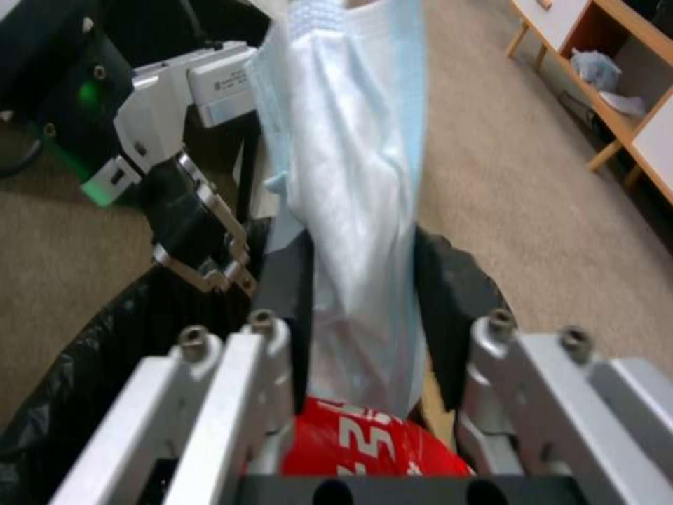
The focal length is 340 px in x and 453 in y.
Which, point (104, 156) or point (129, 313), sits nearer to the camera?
point (104, 156)

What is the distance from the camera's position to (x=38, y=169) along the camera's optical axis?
60.6 cm

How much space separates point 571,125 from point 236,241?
1914mm

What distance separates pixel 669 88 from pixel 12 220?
200.9cm

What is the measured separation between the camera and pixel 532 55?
2060 mm

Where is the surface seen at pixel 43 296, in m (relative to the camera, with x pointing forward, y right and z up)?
(0.504, -0.440, -0.047)

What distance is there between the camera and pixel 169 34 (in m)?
0.444

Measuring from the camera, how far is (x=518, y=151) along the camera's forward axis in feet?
4.261

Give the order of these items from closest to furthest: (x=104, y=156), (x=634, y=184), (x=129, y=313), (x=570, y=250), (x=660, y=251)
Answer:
(x=104, y=156)
(x=129, y=313)
(x=570, y=250)
(x=660, y=251)
(x=634, y=184)

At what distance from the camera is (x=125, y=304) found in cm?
18.5

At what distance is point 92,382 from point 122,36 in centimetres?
41.0

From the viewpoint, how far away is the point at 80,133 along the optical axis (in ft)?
0.484

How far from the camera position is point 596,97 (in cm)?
139.3

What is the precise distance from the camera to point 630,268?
110.2 centimetres

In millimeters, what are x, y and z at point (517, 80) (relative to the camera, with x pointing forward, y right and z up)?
(1720, 917, 667)

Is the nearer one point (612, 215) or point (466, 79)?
point (612, 215)

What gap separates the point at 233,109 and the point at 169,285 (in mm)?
87
